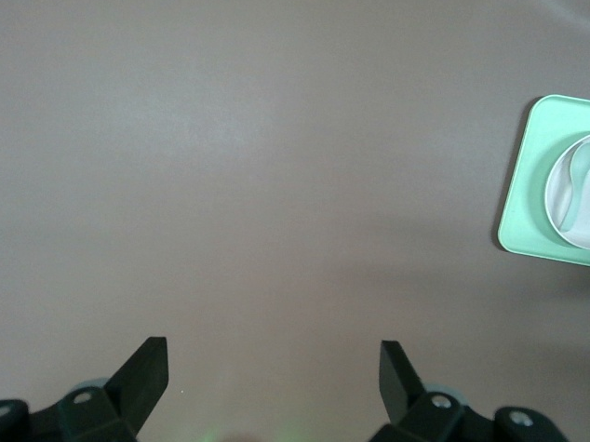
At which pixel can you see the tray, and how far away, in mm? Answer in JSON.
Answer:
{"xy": [528, 184], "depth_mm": 599}

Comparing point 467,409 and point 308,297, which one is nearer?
point 467,409

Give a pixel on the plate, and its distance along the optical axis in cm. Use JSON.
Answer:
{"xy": [560, 197], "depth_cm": 59.8}

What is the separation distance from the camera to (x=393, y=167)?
59.5 centimetres

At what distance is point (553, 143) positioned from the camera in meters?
0.591

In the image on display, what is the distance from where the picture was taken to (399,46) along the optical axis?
567 millimetres

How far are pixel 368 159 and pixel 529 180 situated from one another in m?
0.274

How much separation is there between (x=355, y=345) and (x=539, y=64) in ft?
1.807

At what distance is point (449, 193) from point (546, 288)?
0.243 meters

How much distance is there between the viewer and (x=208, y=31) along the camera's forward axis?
57.1cm

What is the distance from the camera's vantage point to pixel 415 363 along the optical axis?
642 mm

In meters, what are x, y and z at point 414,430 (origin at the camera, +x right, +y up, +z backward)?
(0.032, -0.055, -0.094)

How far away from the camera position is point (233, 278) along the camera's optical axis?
0.631 metres

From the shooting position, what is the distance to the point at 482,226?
1.976 ft

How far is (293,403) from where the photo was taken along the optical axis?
26.01 inches

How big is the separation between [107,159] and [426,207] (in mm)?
542

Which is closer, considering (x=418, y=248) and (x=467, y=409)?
(x=467, y=409)

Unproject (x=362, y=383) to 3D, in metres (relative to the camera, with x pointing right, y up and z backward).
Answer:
(0.123, -0.297, -0.652)
